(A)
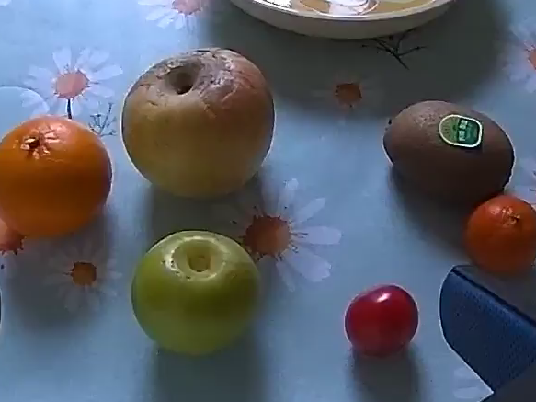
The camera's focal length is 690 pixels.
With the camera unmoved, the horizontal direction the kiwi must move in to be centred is left.
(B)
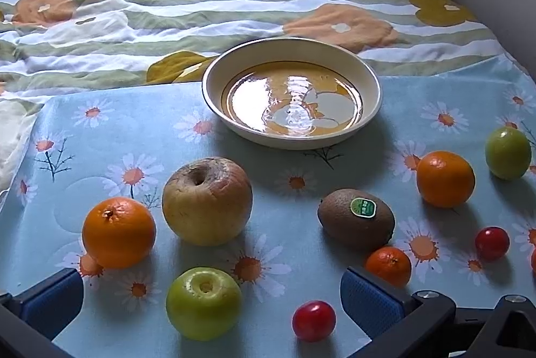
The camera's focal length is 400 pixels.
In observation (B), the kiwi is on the right.
